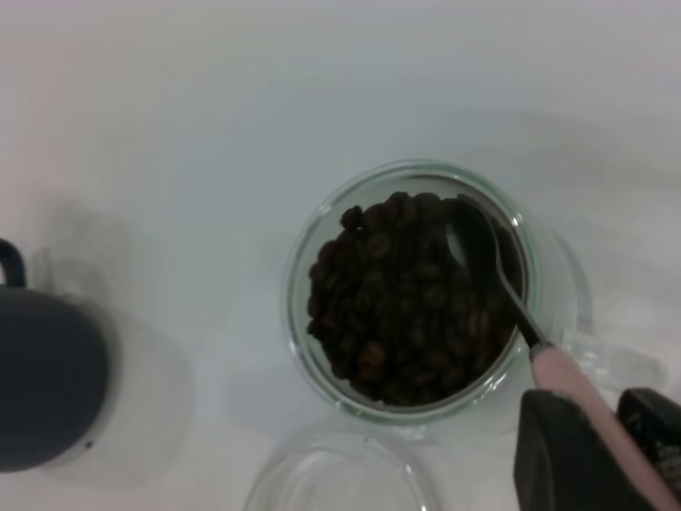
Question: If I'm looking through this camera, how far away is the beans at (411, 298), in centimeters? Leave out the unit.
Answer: 22.3

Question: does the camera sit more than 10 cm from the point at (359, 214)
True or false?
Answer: true

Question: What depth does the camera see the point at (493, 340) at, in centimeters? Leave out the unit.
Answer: 21.8

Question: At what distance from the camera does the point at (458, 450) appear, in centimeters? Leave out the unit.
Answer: 26.6

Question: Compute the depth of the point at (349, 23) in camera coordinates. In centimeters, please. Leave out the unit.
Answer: 33.6

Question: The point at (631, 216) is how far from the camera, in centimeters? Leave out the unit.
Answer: 25.9

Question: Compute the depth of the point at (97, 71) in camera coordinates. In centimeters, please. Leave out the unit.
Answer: 40.6

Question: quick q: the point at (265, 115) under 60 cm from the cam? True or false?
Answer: true

